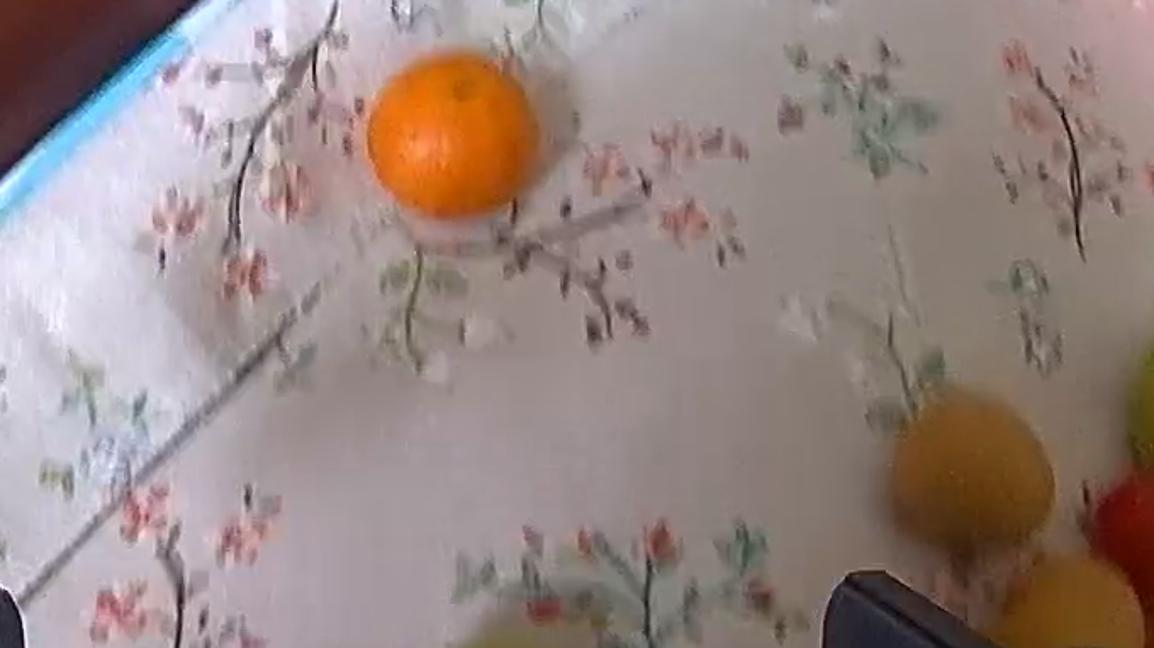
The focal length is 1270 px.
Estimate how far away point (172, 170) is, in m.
0.227
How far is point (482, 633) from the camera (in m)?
0.206
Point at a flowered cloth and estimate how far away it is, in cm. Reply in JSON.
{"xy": [881, 133], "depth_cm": 26.9}
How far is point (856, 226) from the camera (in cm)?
25.4
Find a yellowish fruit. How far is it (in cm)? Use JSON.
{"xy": [966, 477], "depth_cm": 20.3}
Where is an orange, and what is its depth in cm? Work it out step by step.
Pixel: (447, 126)
Endpoints: (376, 175), (530, 99)
Size in pixels = sqrt((530 - 376)^2 + (175 - 99)^2) = 172 px
Actual size ≈ 3.3 cm
Distance = focal length * actual size / size in pixels = 1270 * 3.3 / 172 = 24.4 cm
